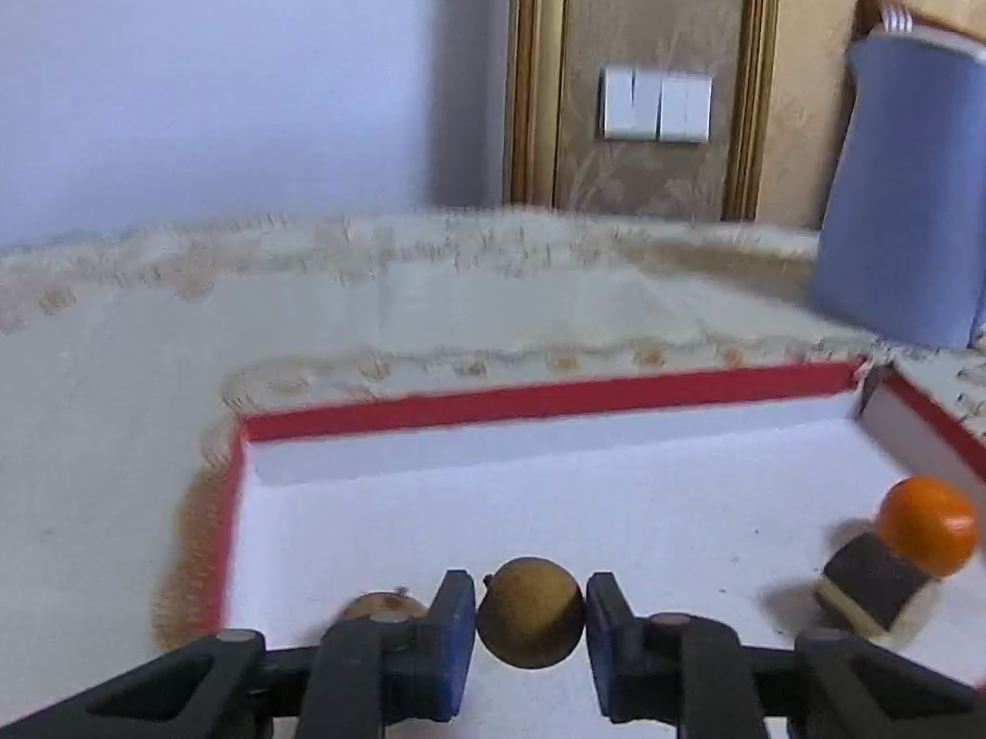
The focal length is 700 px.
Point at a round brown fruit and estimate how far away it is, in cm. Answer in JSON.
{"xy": [529, 621], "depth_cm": 13.1}
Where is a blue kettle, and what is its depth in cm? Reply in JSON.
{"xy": [916, 256], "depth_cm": 43.5}
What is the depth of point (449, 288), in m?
0.477
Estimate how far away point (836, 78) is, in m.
1.001
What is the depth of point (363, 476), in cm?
28.4
